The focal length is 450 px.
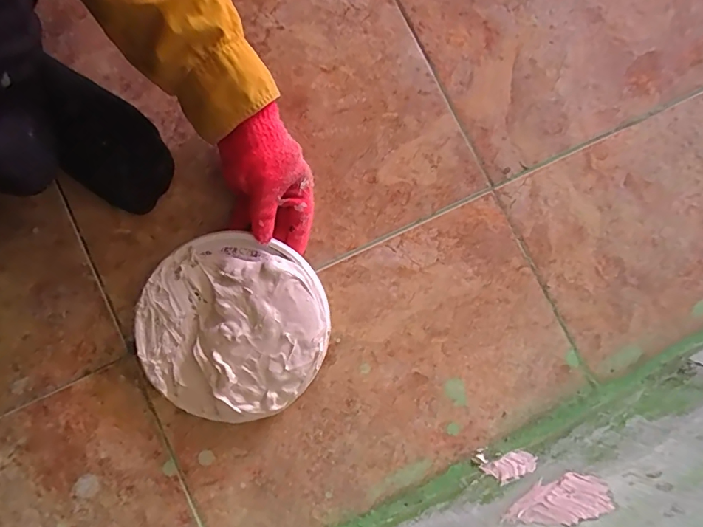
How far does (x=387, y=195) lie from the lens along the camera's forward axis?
0.470 meters

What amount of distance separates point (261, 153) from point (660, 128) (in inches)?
17.26

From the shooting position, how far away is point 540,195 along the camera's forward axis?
1.566 feet

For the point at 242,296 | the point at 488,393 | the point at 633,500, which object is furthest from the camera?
the point at 488,393

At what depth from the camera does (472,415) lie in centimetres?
44.6

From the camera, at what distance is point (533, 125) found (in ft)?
1.595

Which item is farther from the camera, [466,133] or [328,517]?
[466,133]

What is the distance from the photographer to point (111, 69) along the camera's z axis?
1.527 feet

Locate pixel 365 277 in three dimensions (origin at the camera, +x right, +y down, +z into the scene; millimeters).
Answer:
(14, 14, 457)

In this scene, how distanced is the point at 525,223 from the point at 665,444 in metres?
0.231

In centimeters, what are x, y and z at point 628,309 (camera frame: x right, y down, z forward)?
(28.8, 4.8, 46.7)

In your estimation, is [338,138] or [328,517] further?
[338,138]

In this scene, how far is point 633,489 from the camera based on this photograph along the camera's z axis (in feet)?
1.024

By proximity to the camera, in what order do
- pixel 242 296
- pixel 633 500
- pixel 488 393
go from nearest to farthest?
pixel 633 500, pixel 242 296, pixel 488 393

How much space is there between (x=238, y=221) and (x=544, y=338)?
1.090ft

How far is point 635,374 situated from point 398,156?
0.330 metres

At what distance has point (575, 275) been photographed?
471mm

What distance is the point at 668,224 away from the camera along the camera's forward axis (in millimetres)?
488

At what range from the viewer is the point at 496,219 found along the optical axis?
18.69 inches

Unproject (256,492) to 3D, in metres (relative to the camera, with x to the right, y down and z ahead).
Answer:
(-0.090, 0.217, 0.426)

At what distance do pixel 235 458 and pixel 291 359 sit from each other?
0.115 m

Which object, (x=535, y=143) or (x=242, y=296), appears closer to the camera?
(x=242, y=296)

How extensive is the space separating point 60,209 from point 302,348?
0.279 m
